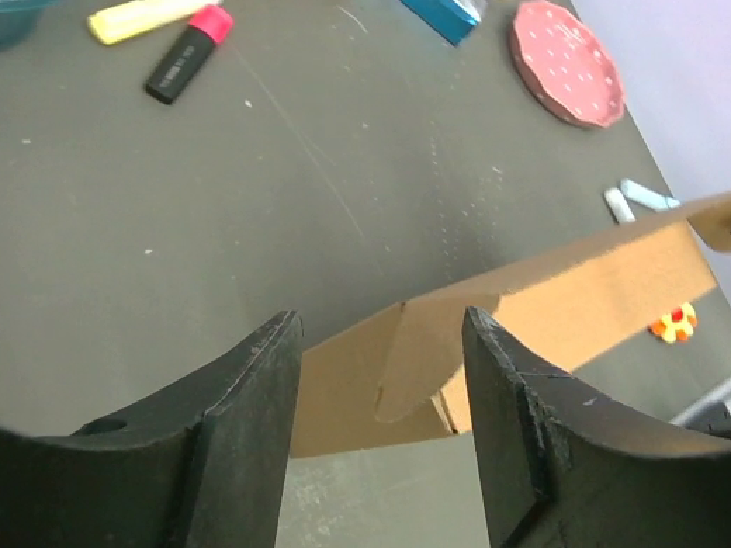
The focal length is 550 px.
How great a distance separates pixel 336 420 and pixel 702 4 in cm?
77.2

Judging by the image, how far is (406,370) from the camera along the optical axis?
23.1cm

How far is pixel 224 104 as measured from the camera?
0.447 metres

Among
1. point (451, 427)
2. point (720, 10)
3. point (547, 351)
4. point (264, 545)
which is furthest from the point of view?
point (720, 10)

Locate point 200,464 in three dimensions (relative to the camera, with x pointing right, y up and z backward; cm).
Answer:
(-2.1, -2.4, -7.1)

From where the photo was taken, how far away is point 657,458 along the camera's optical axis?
44 mm

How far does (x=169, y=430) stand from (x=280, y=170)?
1.304ft

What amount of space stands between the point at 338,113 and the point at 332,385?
29.1cm

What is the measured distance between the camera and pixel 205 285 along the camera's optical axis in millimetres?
389

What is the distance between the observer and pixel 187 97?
1.419ft

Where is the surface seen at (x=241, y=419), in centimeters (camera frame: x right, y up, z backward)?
(-2.0, -2.3, -9.0)

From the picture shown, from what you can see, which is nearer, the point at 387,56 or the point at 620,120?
the point at 387,56

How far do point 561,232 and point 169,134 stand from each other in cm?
41.6

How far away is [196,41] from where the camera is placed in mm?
435

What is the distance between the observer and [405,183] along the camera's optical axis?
515 millimetres

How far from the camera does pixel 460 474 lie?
17.14 inches

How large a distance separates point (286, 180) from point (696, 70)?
0.637 metres

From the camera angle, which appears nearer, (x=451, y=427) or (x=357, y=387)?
(x=451, y=427)

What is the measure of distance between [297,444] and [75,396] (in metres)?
0.137

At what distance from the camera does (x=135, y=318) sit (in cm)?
35.9

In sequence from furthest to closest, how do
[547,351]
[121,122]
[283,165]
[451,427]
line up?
[283,165] > [121,122] > [547,351] > [451,427]

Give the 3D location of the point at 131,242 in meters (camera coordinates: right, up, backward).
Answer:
(-0.159, 0.022, -0.374)

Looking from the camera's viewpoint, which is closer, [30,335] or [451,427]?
[451,427]
